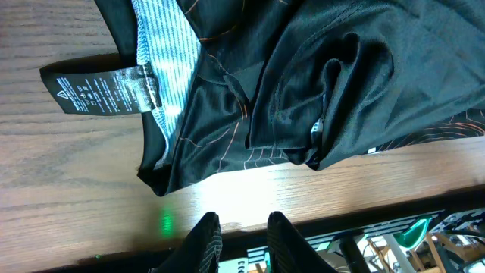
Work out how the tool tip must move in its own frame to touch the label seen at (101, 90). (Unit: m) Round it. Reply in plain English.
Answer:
Head 0.08 m to the left, 0.04 m up and 0.06 m forward.
